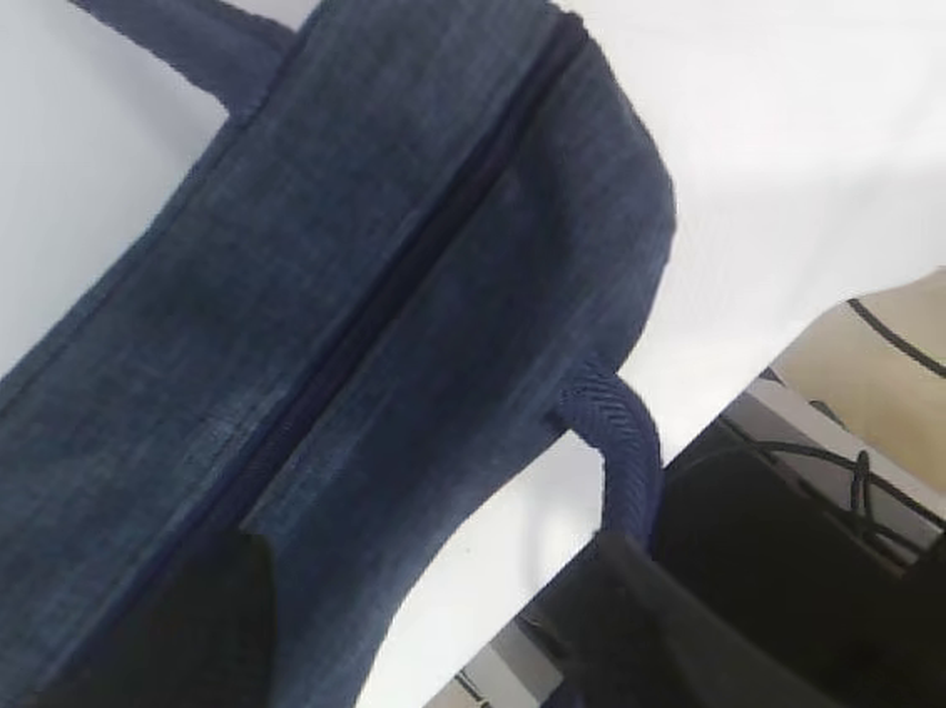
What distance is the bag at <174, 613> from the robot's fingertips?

About 4.1 cm from the bag at <174, 613>.

